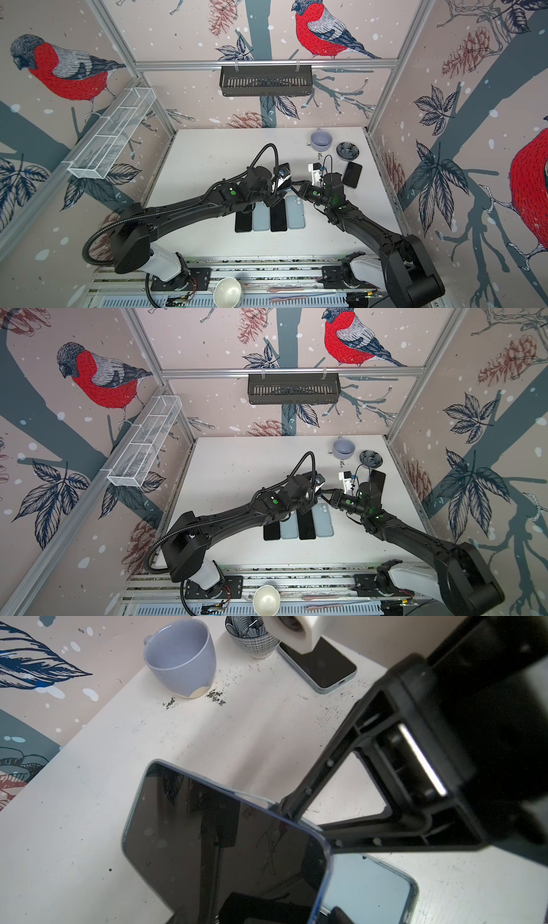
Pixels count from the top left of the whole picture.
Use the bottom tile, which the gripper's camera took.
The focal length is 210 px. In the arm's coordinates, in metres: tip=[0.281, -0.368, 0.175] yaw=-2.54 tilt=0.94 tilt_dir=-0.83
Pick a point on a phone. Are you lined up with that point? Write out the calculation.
Phone: pixel (218, 848)
Where the gripper would land if lowered straight down: (258, 918)
Error right in the image ≈ -0.020 m
Error up in the image ≈ 0.032 m
Image right, in the arm's axes = (cos(yaw), sin(yaw)) = (cos(-2.54), sin(-2.54)) = (-0.824, -0.566)
Image up, in the arm's axes = (-sin(yaw), cos(yaw)) = (0.566, -0.824)
Move = error right × image right + error up × image up = -0.020 × (-0.824, -0.566) + 0.032 × (0.566, -0.824) = (0.035, -0.015) m
Target = tip + move = (0.281, -0.368) + (0.035, -0.015) = (0.316, -0.383) m
Length of the move = √(0.035² + (-0.015)²) = 0.038 m
Lined up (within 0.02 m)? 0.038 ≥ 0.02, so no
